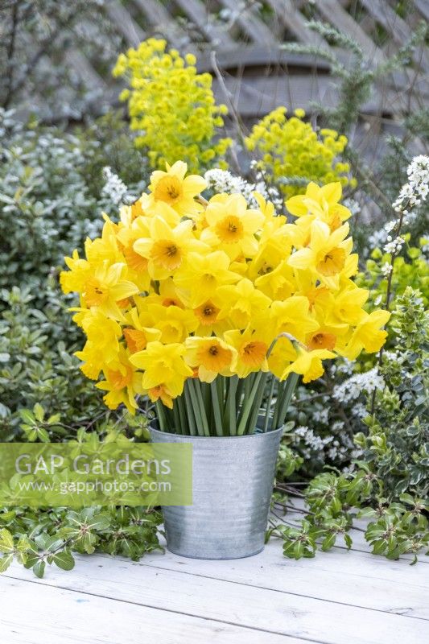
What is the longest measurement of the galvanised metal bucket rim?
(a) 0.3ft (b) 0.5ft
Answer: (b) 0.5ft
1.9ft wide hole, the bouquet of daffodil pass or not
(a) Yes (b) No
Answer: (a) Yes
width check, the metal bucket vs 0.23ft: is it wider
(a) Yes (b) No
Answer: (a) Yes
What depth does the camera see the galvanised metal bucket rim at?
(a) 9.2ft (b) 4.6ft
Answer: (b) 4.6ft
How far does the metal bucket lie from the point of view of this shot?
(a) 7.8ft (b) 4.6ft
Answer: (b) 4.6ft
